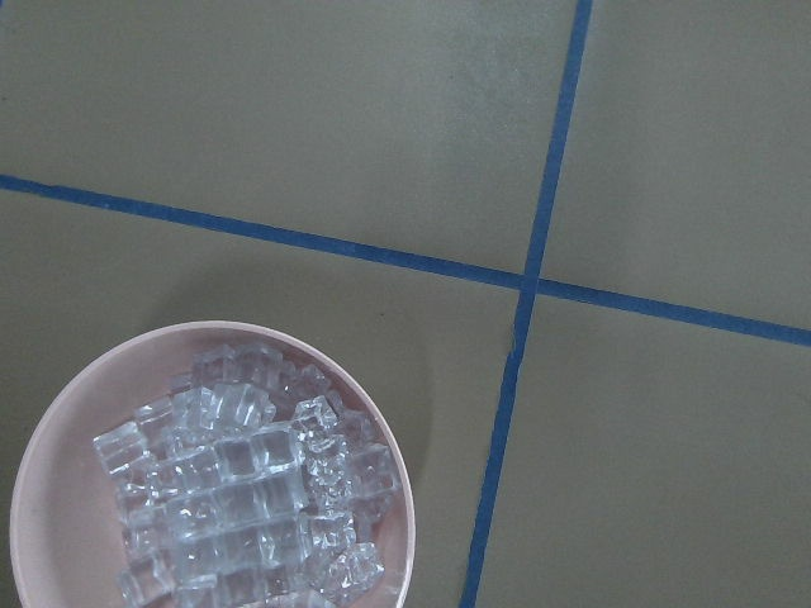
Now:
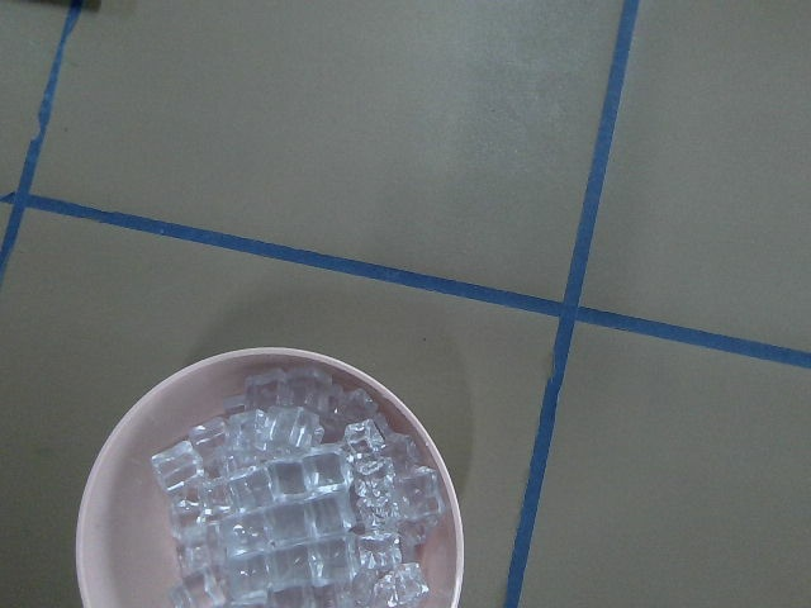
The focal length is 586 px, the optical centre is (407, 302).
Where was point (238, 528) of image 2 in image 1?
[186, 511]
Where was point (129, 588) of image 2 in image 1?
[71, 574]
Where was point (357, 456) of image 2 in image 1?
[309, 434]
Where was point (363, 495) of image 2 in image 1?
[315, 474]
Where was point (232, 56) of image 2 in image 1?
[179, 20]
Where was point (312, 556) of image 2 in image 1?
[262, 538]
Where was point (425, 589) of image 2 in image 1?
[380, 569]
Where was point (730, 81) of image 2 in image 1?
[693, 47]
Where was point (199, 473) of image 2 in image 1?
[145, 454]
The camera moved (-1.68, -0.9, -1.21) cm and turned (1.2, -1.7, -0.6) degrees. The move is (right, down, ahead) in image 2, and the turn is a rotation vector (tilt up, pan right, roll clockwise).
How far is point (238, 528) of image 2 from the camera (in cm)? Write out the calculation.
In image 1: (186, 511)
Lens distortion: small
With the camera's turn undone = (186, 511) rotated by (-1.2, 1.7, 0.6) degrees = (202, 520)
Disparity in x = 202 - 238 = -36 px
Pixels from centre = 202 - 407 = -205 px
Depth = (focal length * move right - pixels from centre * move ahead) / disparity = (586 * (-1.68) - (-205) * (-1.21)) / (-36) = (-984.48 - 248.05) / (-36) = -1232.53 / (-36) = 34.2 cm
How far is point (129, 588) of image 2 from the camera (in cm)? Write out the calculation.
In image 1: (71, 574)
Lens distortion: small
With the camera's turn undone = (71, 574) rotated by (-1.2, 1.7, 0.6) degrees = (88, 581)
Disparity in x = 88 - 129 = -41 px
Pixels from centre = 88 - 407 = -319 px
Depth = (focal length * move right - pixels from centre * move ahead) / disparity = (586 * (-1.68) - (-319) * (-1.21)) / (-41) = (-984.48 - 385.99) / (-41) = -1370.47 / (-41) = 33.4 cm
